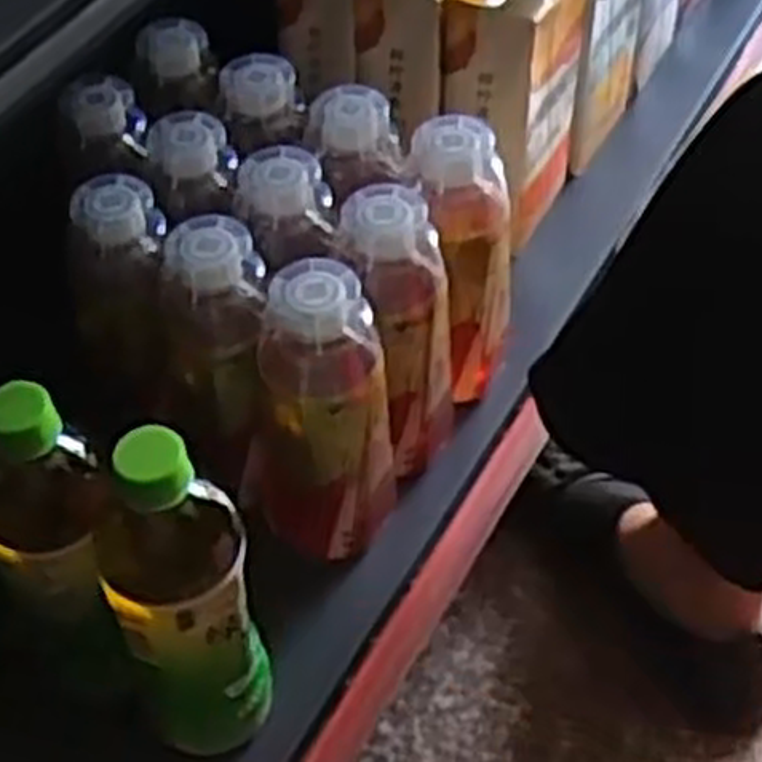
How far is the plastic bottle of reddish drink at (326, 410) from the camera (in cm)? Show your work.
Opposite edges: (342, 264), (311, 558)
Actual span ≈ 16.3 cm
Apparent span = sqrt((342 - 311)^2 + (558 - 264)^2) = 296 px
Focal length ≈ 1230 px
Distance = focal length * actual span / apparent span = 1230 * 16.3 / 296 = 67.7 cm
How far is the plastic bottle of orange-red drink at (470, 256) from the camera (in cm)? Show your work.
Opposite edges: (427, 120), (483, 397)
Actual span ≈ 17.3 cm
Apparent span = sqrt((483 - 427)^2 + (397 - 120)^2) = 283 px
Distance = focal length * actual span / apparent span = 1230 * 17.3 / 283 = 75.2 cm
